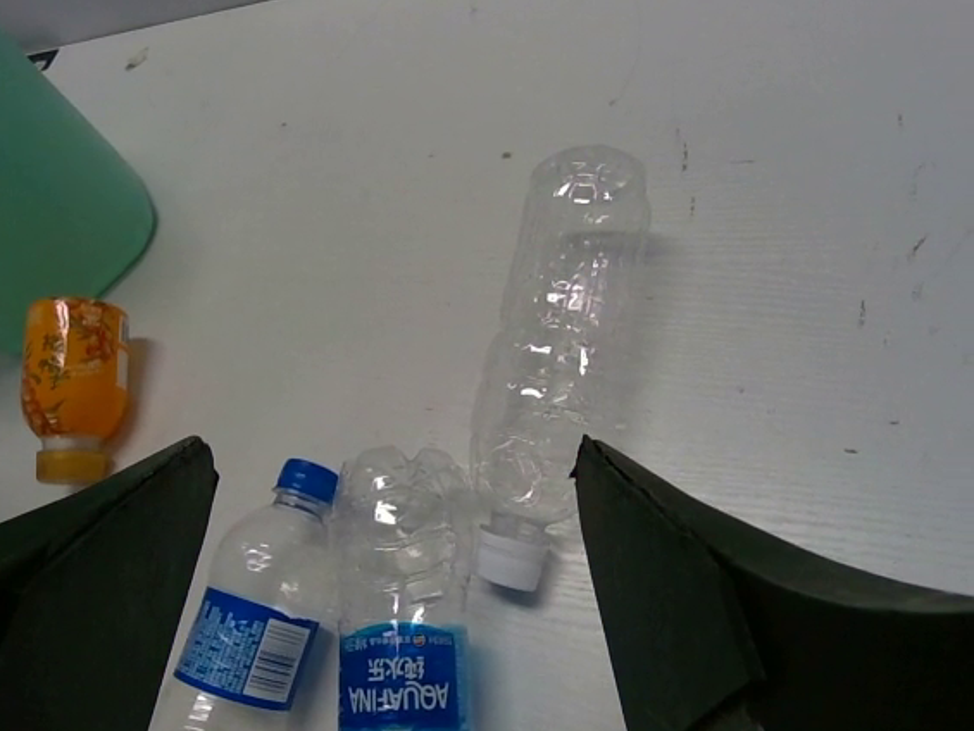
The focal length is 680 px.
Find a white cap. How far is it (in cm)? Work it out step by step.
Location: (512, 562)
Endpoints: (478, 555), (541, 567)
Apparent span = √((541 − 478)² + (567 − 555)²) = 64 px
Actual span ≈ 2.8 cm
Depth = focal length × actual span ÷ apparent span = 680 × 2.8 ÷ 64 = 29.7 cm
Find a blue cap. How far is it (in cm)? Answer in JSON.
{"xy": [302, 476], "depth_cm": 34.4}
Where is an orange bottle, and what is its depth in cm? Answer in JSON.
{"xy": [74, 335], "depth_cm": 42.9}
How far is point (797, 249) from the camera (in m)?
0.34
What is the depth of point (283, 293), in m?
0.46
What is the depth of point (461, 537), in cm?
30.7
